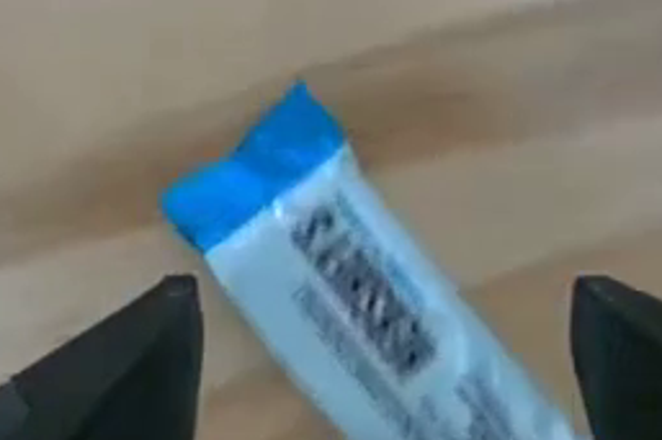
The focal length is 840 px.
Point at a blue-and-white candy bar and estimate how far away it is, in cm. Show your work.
Pixel: (385, 369)
Endpoints: (327, 418), (469, 307)
Size in the image = √((469 - 327)² + (418 - 307)²) = 180 px
Actual size ≈ 3.1 cm
Distance from the camera = focal length × actual size / size in the image = 840 × 3.1 / 180 = 14.5 cm
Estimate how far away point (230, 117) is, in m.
0.15
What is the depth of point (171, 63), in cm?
14.6
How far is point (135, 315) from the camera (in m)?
0.09
